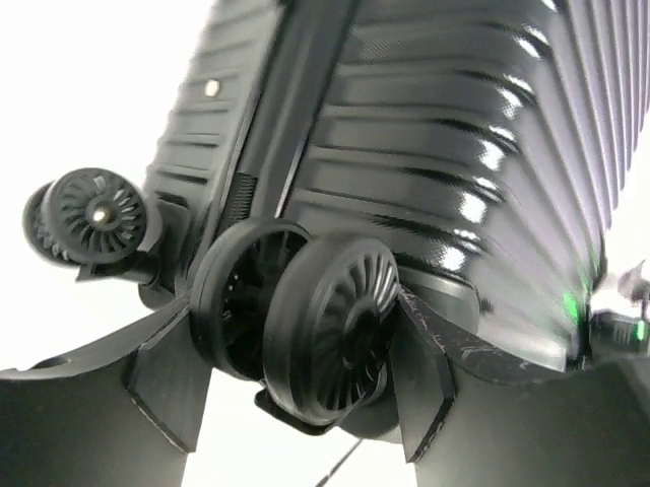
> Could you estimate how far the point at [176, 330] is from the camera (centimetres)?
9.8 centimetres
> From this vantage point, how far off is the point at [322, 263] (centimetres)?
10.4 centimetres
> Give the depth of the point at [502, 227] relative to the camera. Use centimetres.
16.6 centimetres
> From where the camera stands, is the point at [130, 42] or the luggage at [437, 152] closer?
The luggage at [437, 152]
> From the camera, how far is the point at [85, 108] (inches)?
9.1 inches
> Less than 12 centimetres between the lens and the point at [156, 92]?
No
